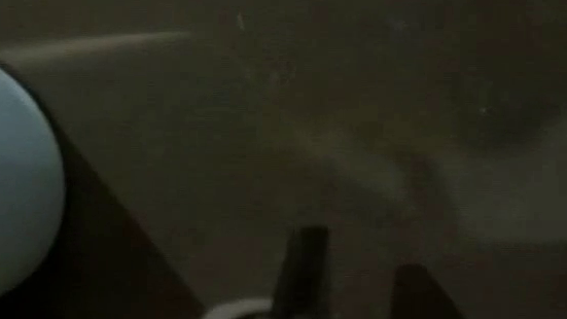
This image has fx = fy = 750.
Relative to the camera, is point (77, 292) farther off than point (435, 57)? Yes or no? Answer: yes
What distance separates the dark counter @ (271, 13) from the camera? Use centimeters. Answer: 20cm
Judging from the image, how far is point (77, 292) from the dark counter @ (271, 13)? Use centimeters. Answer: 10cm
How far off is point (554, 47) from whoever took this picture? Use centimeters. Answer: 18cm
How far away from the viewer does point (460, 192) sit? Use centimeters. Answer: 19cm
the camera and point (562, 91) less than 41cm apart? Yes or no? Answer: yes
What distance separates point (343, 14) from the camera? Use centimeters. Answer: 19cm
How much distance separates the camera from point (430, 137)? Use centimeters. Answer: 19cm
